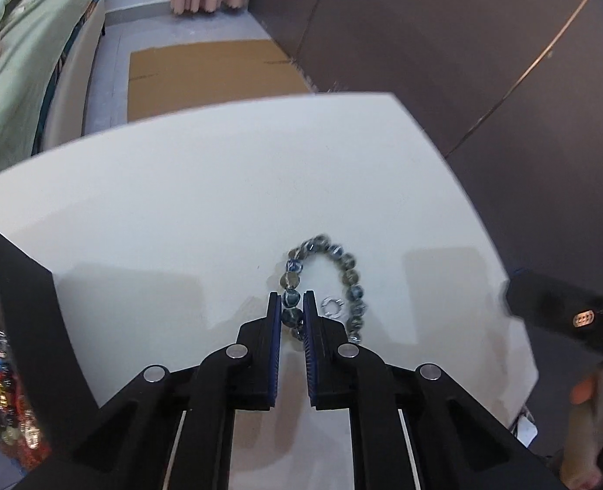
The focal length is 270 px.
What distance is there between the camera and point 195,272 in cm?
13.7

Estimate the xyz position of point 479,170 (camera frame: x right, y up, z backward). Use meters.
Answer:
(0.414, 0.165, -0.505)

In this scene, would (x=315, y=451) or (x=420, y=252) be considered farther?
(x=420, y=252)

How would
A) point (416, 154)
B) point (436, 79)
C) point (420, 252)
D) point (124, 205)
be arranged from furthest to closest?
point (436, 79), point (416, 154), point (420, 252), point (124, 205)

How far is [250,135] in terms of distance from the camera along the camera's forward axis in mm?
182

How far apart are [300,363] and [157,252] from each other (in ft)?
0.326

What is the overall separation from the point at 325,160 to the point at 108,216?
15.5cm

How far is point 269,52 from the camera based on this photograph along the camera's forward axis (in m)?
0.973

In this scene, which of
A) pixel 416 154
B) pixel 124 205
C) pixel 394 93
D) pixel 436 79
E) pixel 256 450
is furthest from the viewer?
pixel 394 93

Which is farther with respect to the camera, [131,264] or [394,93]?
[394,93]

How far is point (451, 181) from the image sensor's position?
0.768 feet

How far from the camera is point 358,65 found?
69.7 centimetres

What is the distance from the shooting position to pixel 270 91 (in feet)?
2.825

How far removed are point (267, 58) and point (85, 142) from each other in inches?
43.00

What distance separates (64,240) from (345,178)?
0.197m

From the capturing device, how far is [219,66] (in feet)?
2.777

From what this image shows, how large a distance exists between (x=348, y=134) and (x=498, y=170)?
0.473 meters

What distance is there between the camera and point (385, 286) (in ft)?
0.557

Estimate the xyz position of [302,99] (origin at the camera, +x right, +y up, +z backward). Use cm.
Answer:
(0.2, 12.9, -21.4)

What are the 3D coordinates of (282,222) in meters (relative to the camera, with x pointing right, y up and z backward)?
(-0.011, 0.014, -0.164)

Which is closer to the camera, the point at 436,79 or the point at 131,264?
the point at 131,264

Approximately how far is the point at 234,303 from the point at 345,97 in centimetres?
21.5

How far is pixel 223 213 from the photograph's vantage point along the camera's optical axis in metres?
0.154
